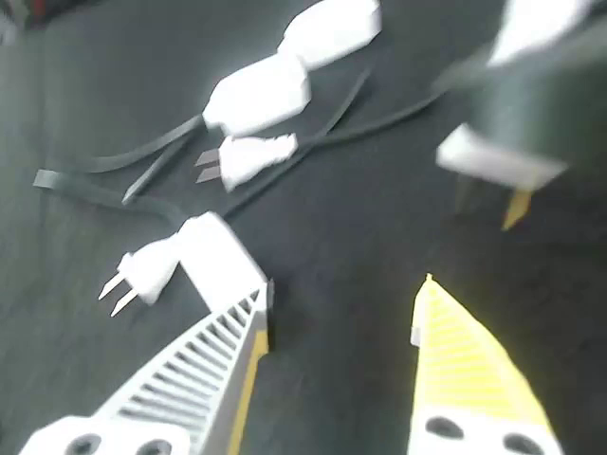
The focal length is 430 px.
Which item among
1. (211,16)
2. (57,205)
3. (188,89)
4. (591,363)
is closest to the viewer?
(591,363)

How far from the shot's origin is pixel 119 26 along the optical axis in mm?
335

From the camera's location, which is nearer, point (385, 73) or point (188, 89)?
point (385, 73)

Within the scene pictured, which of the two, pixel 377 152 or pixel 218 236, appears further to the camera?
pixel 377 152

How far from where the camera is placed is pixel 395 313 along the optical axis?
18.4 centimetres

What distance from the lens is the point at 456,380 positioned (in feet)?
0.283

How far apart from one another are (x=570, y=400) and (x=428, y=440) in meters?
0.120

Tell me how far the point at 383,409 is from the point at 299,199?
4.16 inches

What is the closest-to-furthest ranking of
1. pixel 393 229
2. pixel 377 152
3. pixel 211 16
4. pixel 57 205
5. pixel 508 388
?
pixel 508 388 → pixel 393 229 → pixel 377 152 → pixel 57 205 → pixel 211 16

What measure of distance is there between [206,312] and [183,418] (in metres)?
0.123

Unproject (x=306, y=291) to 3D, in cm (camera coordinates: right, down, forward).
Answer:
(0.6, 3.2, 19.6)

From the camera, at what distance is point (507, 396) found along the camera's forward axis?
0.081 meters

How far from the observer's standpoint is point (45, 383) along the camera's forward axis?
19.6 cm

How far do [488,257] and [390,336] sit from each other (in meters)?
0.056

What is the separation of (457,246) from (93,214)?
193mm

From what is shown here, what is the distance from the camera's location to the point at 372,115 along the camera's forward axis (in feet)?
0.797

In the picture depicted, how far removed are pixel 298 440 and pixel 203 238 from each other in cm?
9.1

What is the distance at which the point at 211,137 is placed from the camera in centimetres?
25.7

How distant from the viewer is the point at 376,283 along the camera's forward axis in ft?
0.631

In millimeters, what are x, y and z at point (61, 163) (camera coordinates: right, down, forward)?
(-144, -36, 269)

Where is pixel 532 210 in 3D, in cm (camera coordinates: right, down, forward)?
(10.8, -0.5, 19.6)

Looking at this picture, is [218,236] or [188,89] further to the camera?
[188,89]

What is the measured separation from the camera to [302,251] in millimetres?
208
